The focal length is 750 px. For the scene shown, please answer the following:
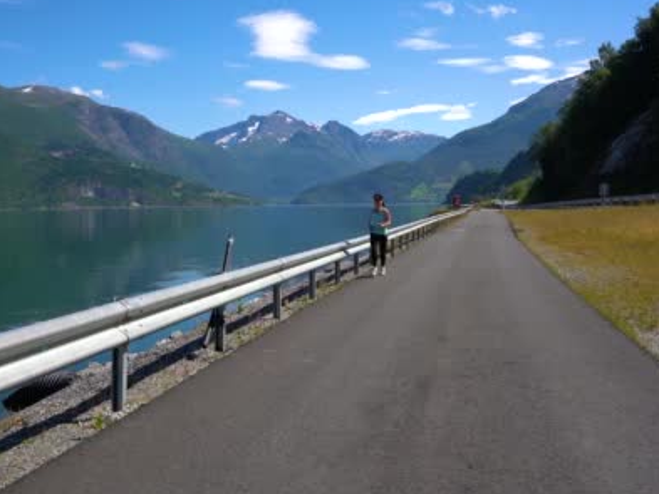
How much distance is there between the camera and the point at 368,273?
61.9ft

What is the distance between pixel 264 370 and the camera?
303 inches

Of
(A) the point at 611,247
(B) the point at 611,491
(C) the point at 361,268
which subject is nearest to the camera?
(B) the point at 611,491

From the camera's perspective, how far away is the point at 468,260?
73.6 ft

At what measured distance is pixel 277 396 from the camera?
21.6ft

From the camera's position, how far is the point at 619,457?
5.01 metres

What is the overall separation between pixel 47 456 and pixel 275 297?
21.9ft

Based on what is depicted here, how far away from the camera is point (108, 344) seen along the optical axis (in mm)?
6094

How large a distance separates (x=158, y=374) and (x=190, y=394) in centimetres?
128

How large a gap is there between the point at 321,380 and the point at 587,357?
316cm

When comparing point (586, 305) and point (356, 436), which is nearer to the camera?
point (356, 436)

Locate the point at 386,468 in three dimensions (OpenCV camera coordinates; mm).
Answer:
(357, 1393, 4713)

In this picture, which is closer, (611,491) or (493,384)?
(611,491)

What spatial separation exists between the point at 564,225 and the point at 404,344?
34.7 m

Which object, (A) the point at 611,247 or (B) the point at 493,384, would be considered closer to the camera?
(B) the point at 493,384

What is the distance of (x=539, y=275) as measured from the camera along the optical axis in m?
17.9

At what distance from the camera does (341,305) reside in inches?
511

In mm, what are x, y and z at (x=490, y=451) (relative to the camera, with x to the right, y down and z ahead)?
(1081, 1379, 5085)

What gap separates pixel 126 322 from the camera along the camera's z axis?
21.9 feet

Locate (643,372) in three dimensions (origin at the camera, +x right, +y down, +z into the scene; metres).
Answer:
(3.14, 1.26, 7.66)

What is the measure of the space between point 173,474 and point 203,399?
1.96 m

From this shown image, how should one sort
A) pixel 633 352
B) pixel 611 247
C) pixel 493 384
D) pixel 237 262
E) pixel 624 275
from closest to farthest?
pixel 493 384 → pixel 633 352 → pixel 624 275 → pixel 611 247 → pixel 237 262

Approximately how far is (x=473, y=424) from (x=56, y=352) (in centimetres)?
319
